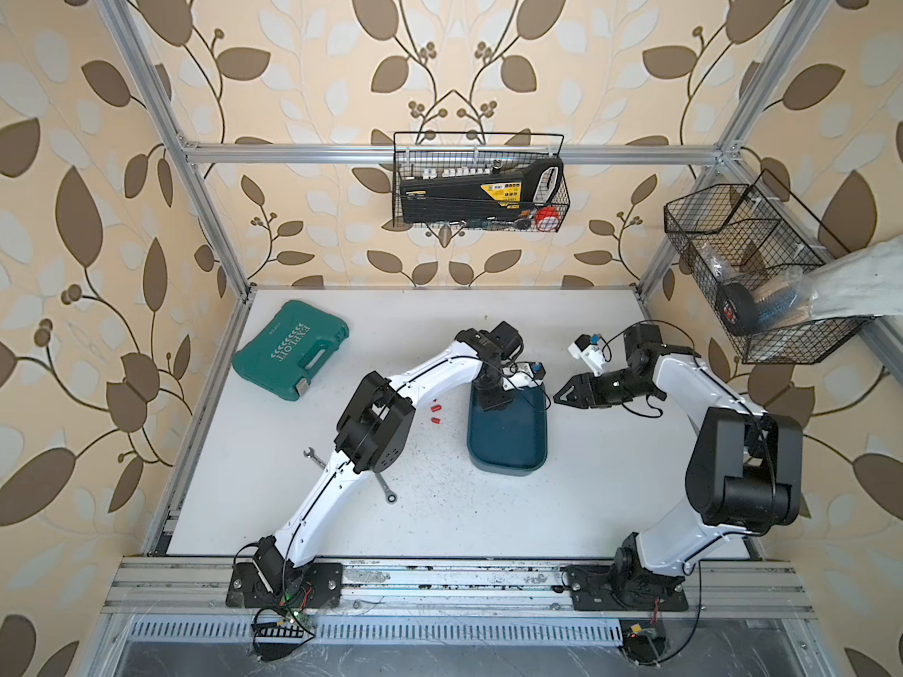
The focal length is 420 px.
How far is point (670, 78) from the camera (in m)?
0.831
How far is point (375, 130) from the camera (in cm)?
90.9
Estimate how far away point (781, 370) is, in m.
0.781
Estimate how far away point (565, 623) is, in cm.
72.3
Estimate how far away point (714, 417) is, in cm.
48.6
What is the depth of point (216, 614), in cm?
73.1
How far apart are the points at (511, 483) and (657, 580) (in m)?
0.296
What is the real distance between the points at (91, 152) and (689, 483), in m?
1.023
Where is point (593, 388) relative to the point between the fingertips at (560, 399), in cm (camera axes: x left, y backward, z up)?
-3.1, 9.4, 3.6
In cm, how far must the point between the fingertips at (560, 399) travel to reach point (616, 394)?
13.3
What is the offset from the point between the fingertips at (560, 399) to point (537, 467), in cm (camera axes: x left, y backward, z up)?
6.6, 6.1, -12.4
